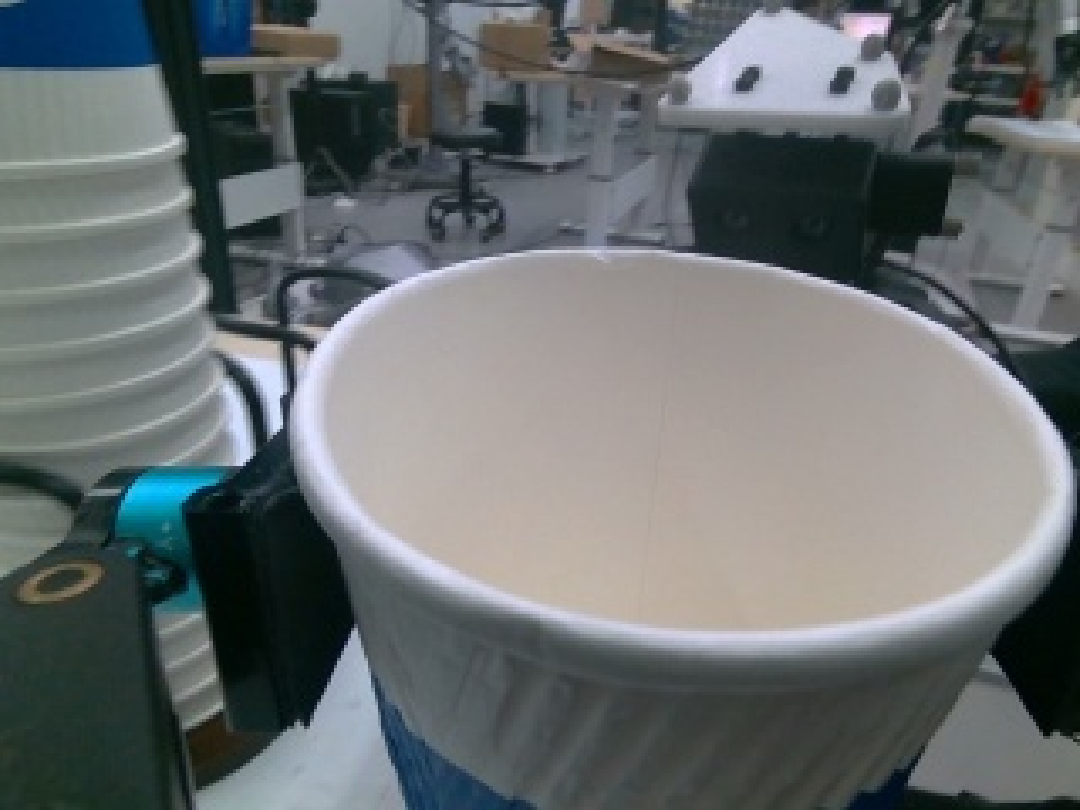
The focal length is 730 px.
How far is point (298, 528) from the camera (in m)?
0.07
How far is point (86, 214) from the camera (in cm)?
18.1
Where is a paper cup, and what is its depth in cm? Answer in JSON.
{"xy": [730, 460], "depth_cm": 9.9}
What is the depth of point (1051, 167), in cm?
265.0
